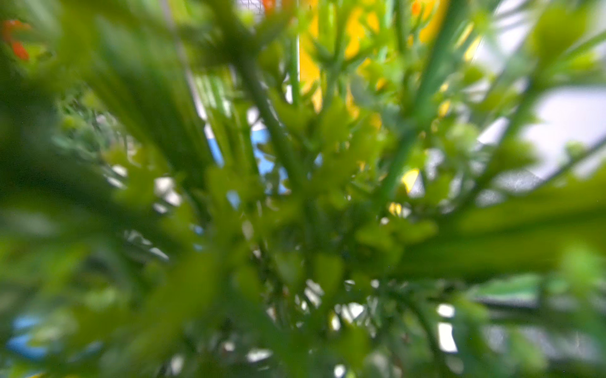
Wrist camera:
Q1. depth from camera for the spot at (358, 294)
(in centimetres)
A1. 6.4 cm

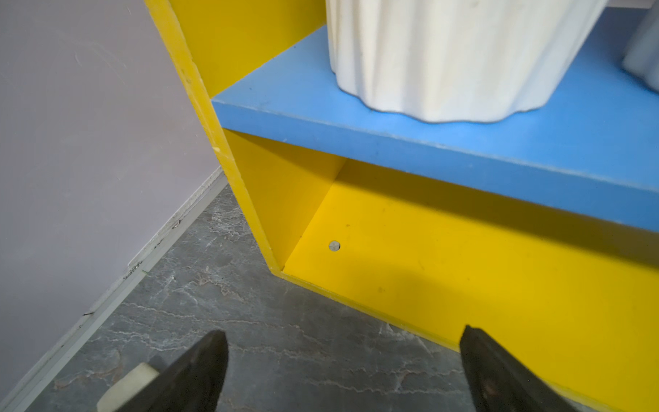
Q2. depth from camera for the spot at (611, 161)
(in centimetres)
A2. 6.4 cm

